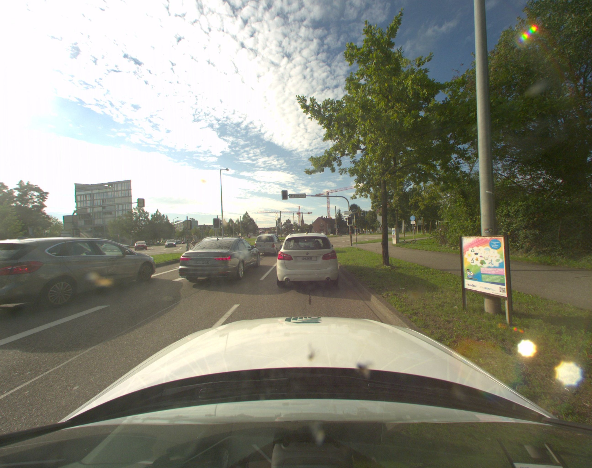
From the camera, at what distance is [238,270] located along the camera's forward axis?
7.34 m

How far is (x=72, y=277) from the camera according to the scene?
17.4 feet

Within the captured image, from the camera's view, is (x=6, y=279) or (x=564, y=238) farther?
(x=564, y=238)

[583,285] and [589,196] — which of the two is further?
[589,196]

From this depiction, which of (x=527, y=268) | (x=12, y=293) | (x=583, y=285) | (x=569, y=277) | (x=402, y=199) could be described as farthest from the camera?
(x=402, y=199)

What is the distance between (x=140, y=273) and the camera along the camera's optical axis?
289 inches

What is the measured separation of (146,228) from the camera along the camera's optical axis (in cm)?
6853

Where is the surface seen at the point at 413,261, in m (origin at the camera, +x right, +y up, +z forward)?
(4.63, -1.18, 9.06)

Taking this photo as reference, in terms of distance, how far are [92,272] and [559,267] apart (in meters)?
12.6

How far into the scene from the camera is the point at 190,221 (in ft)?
72.5

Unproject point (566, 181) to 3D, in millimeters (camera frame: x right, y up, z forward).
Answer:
(8777, 1653, 7288)

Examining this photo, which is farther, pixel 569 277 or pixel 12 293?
pixel 569 277

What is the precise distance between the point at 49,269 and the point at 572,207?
1424 cm

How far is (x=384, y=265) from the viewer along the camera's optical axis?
7.84 metres

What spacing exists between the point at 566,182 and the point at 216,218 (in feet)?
72.0

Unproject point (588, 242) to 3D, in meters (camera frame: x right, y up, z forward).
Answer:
(8.70, -0.29, 6.68)

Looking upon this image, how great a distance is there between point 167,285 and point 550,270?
1087cm

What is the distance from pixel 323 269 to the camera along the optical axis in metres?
5.89

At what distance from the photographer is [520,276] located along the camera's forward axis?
5.70 metres

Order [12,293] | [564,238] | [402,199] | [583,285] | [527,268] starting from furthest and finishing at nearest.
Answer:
1. [402,199]
2. [564,238]
3. [527,268]
4. [583,285]
5. [12,293]

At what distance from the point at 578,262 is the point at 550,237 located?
119 cm

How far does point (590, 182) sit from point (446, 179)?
4.91 m

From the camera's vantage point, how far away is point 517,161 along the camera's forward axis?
7305mm
